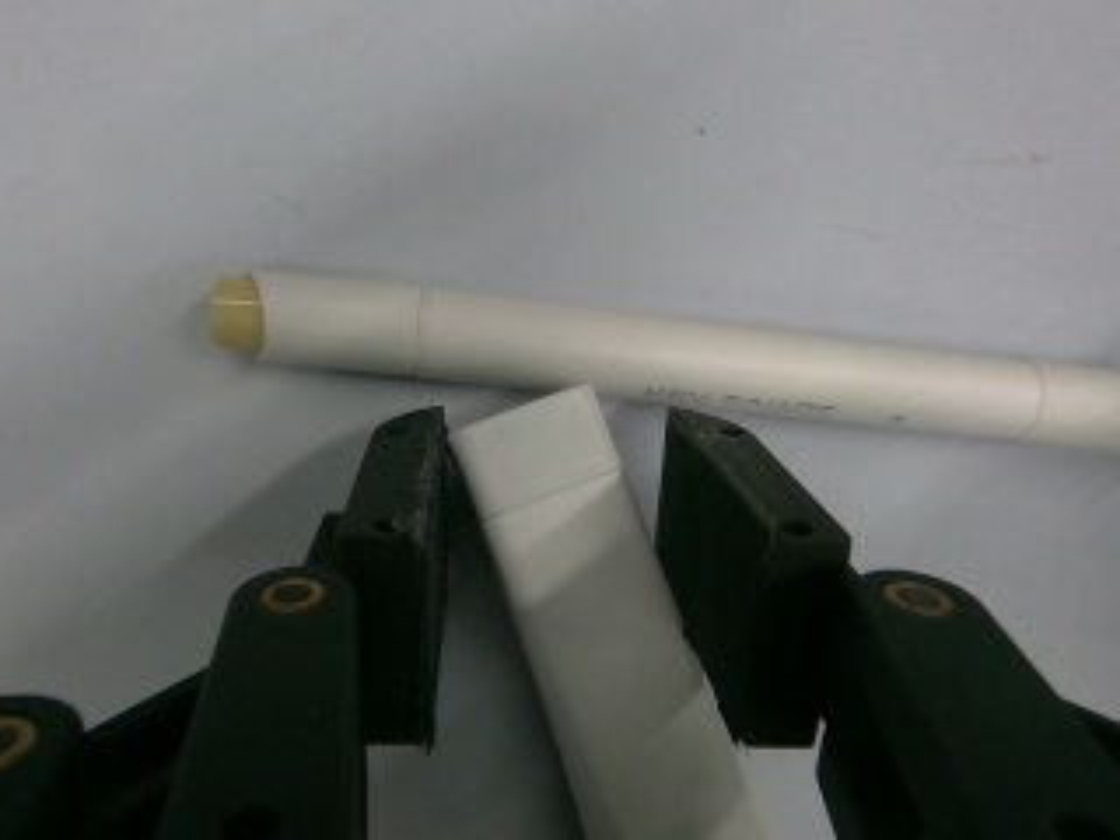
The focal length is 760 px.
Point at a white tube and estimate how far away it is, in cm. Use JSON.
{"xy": [358, 323], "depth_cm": 10.6}
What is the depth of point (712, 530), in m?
0.081
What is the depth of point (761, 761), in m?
0.097
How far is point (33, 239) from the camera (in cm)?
11.5
